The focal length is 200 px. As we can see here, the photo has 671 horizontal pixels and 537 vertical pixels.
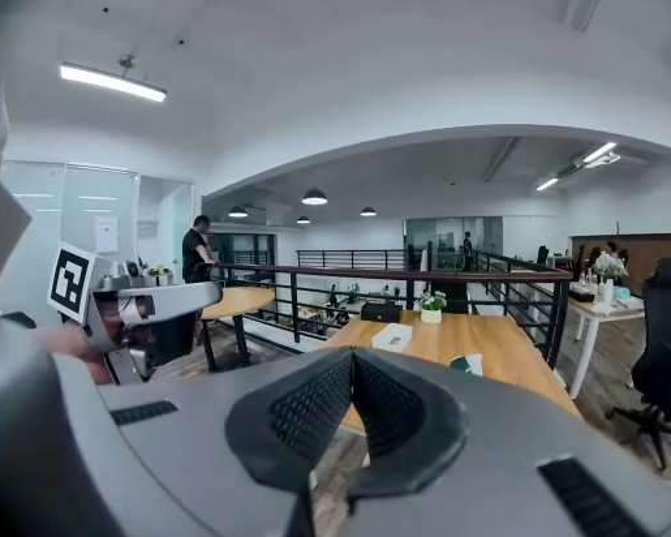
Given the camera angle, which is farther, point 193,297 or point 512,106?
point 512,106

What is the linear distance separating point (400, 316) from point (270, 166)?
2182 mm

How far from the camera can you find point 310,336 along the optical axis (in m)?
2.277

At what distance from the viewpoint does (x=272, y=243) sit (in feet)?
25.818

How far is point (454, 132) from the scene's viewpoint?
122.2cm

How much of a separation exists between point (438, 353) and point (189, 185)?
4115 millimetres

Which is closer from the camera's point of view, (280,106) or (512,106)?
(512,106)

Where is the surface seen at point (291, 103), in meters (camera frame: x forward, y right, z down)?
(1.950, -0.594, -2.000)

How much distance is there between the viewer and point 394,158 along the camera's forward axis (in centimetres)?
446.8

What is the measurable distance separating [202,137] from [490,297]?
6429 millimetres

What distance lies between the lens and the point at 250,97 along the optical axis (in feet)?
7.576

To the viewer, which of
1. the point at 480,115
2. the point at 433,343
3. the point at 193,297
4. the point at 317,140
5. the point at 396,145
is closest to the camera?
the point at 193,297

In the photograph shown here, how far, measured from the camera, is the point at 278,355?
7.254ft

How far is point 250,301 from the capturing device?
179.9 centimetres

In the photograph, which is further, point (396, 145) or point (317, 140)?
point (317, 140)

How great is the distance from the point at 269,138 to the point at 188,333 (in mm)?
2695

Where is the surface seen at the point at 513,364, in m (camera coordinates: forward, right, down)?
(0.582, 0.713, 0.413)

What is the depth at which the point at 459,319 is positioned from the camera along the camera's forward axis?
43.11 inches

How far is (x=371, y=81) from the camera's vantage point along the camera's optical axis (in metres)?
1.436

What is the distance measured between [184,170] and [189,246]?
130.5cm

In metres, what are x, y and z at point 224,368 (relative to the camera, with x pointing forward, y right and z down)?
(1.869, -1.174, 1.054)

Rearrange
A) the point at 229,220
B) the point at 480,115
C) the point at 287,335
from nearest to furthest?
the point at 480,115 → the point at 287,335 → the point at 229,220

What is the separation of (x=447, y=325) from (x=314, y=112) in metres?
2.364
